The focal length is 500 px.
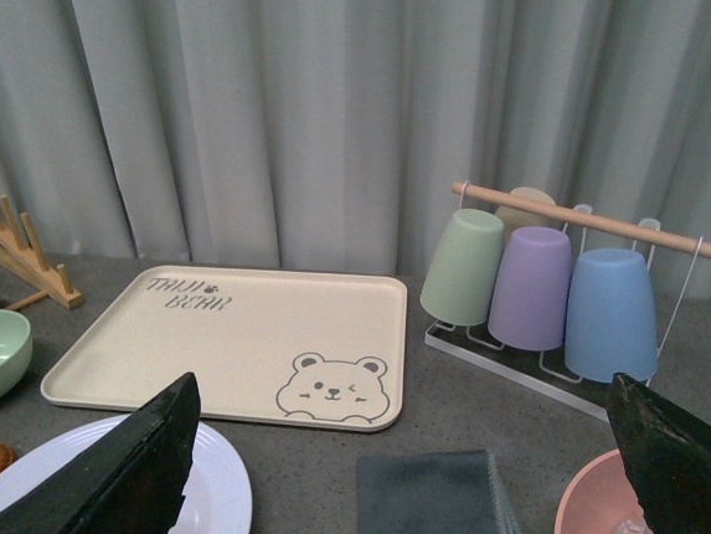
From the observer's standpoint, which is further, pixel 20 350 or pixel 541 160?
pixel 541 160

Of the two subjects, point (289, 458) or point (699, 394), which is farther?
point (699, 394)

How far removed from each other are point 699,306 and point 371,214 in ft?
1.491

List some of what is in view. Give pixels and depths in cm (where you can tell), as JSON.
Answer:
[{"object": "cup rack", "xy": [526, 379], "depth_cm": 51.4}, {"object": "pink bowl", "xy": [601, 529]}]

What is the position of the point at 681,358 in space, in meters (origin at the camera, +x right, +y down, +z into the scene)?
(0.370, 0.103, 0.556)

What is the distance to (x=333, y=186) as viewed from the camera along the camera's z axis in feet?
2.177

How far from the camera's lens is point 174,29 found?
0.598 metres

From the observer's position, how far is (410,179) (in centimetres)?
67.5

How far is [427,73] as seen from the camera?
607 mm

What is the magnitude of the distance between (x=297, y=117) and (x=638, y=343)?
45.6 cm

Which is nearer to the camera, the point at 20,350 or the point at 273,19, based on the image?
the point at 20,350

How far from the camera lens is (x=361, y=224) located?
68.6cm

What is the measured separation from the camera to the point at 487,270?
0.487 meters

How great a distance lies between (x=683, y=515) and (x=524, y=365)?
0.469 meters

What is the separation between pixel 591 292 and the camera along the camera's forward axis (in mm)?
428

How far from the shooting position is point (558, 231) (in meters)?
0.510

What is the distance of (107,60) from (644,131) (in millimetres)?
654

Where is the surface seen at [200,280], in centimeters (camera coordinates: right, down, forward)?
(-22.3, 1.9, 71.0)
